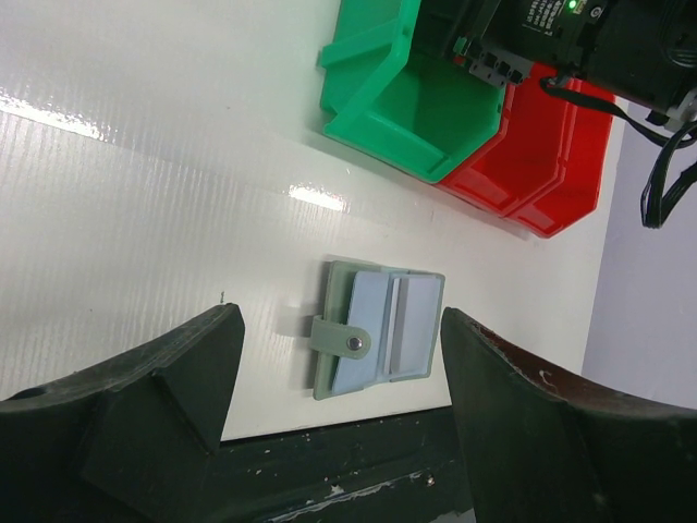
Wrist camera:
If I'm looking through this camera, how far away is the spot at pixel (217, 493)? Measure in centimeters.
approx. 28 cm
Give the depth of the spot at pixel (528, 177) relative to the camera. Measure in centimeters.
approx. 42 cm
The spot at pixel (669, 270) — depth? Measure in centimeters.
approx. 71 cm
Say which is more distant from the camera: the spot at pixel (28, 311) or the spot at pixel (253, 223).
the spot at pixel (253, 223)
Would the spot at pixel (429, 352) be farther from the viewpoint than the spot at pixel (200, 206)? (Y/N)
Y
